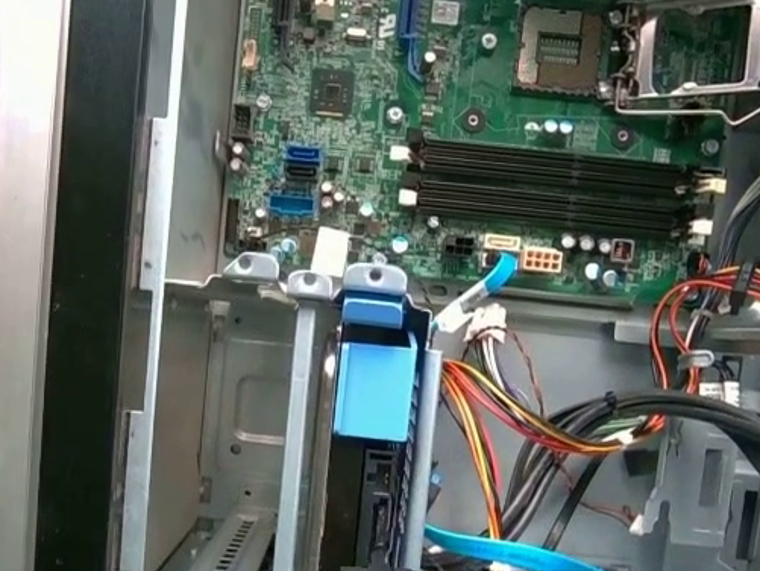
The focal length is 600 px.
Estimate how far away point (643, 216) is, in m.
0.301
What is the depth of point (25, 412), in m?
0.336
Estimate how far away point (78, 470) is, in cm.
15.6
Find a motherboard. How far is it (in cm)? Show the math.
Position in the image: (443, 131)
Opposite edges: (233, 110), (716, 162)
Size in the image = sqrt((716 - 233)^2 + (162 - 110)^2) = 486 px
Actual size: about 24.7 cm
Distance = focal length * actual size / size in the image = 600 * 24.7 / 486 = 30.5 cm
